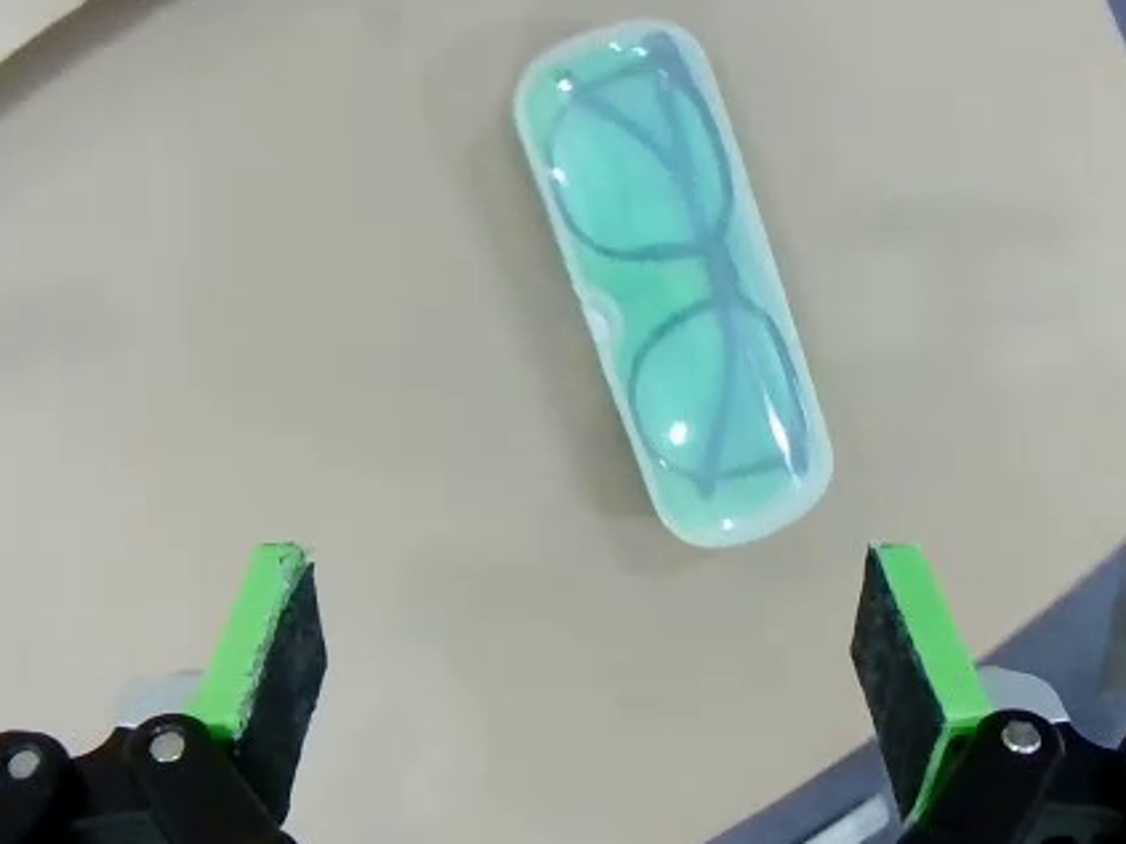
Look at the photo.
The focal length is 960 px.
- required jaw opening for the mint green translucent case: 57 mm
- the mint green translucent case longest visible dimension: 161 mm
- the mint green translucent case depth estimate: 273 mm
